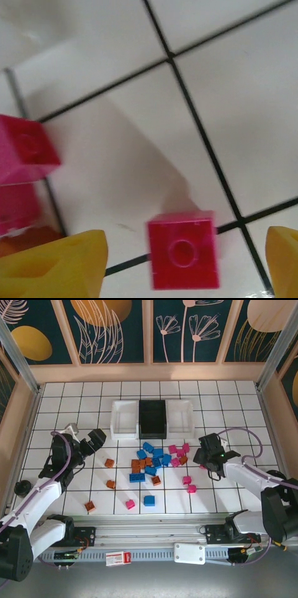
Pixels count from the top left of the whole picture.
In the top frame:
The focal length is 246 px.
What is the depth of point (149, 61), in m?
0.143
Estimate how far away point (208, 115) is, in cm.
13.6
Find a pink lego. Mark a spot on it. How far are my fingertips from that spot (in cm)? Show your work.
Where the fingertips would meet: at (185, 242), depth ≈ 9.3 cm
Pink lego: at (184, 257), depth ≈ 11.3 cm
Ahead = object depth − fingertip depth = 11.3 − 9.3 = 2.0 cm
Right of the fingertips ≈ 0.0 cm
Down from the fingertips ≈ 1.5 cm
Distance = √(ahead² + right² + down²) = √(2.0² + 0.0² + 1.5²) = 2.5 cm
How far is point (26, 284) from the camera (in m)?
0.057
